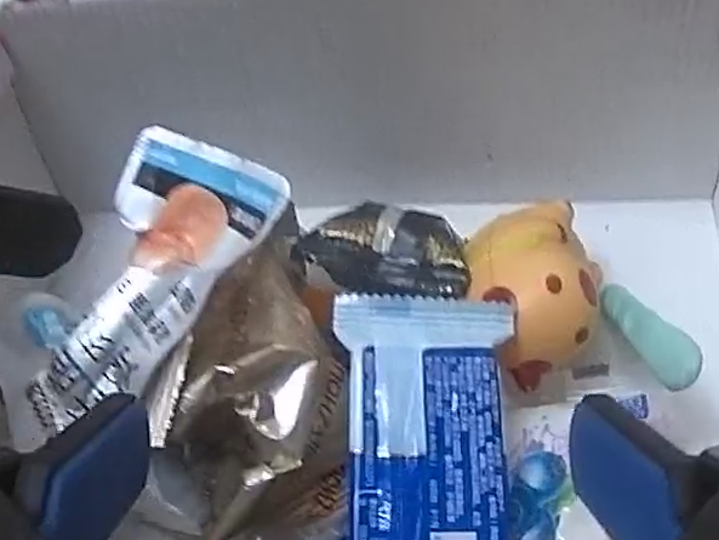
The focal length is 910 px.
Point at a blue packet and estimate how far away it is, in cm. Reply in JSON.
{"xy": [427, 386], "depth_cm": 23.4}
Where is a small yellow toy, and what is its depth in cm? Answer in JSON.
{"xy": [528, 260], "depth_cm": 26.7}
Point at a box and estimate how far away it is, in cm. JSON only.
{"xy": [656, 101], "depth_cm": 31.6}
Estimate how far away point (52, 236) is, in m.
0.184
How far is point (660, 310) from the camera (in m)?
0.322
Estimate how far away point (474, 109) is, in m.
0.326
